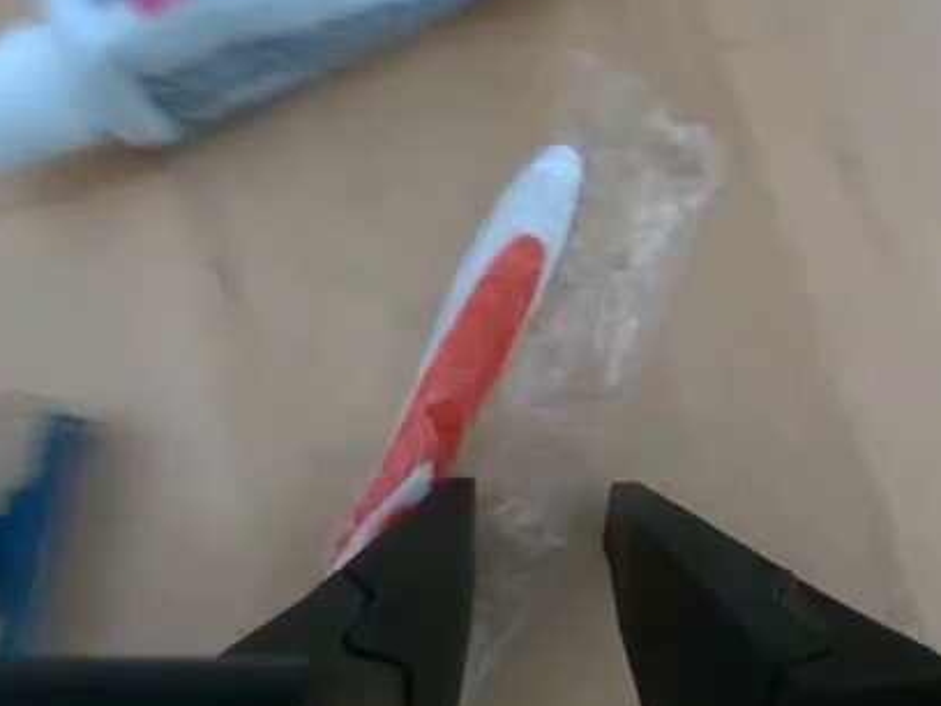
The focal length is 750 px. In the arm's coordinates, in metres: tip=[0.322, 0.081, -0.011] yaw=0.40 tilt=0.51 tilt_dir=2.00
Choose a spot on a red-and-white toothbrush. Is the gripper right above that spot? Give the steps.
Red-and-white toothbrush: pixel (473, 342)
Going straight down, the gripper lands at: (558, 508)
Gap right in the image ≈ -0.013 m
Gap up in the image ≈ 0.024 m
Image right, in the arm's axes = (cos(yaw), sin(yaw)) = (cos(0.40), sin(0.40)) = (0.921, 0.389)
Image up, in the arm's axes = (-sin(yaw), cos(yaw)) = (-0.389, 0.921)
Move = gap right × image right + gap up × image up = -0.013 × (0.921, 0.389) + 0.024 × (-0.389, 0.921) = (-0.021, 0.017) m
New position = tip + move = (0.322, 0.081) + (-0.021, 0.017) = (0.301, 0.098) m
Length of the move = √((-0.021)² + 0.017²) = 0.027 m
Lined up (within 0.02 m)? 0.027 ≥ 0.02, so no
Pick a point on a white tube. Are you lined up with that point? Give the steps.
White tube: pixel (220, 42)
Going straight down, the gripper lands at: (558, 508)
Gap right in the image ≈ -0.047 m
Gap up in the image ≈ 0.063 m
Image right, in the arm's axes = (cos(yaw), sin(yaw)) = (cos(0.40), sin(0.40)) = (0.921, 0.389)
Image up, in the arm's axes = (-sin(yaw), cos(yaw)) = (-0.389, 0.921)
Move = gap right × image right + gap up × image up = -0.047 × (0.921, 0.389) + 0.063 × (-0.389, 0.921) = (-0.068, 0.040) m
New position = tip + move = (0.322, 0.081) + (-0.068, 0.040) = (0.254, 0.121) m
Length of the move = √((-0.068)² + 0.040²) = 0.079 m
Lined up (within 0.02 m)? 0.079 ≥ 0.02, so no
